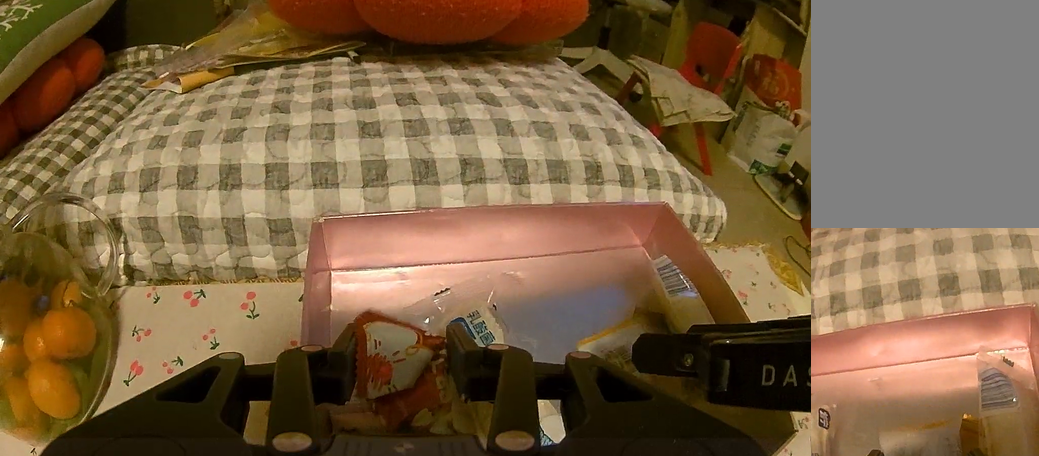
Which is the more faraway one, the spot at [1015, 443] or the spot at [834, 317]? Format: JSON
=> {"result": "spot at [834, 317]"}
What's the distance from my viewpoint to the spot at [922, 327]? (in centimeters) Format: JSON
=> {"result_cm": 23.7}
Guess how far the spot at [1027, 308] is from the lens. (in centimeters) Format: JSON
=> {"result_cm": 21.6}
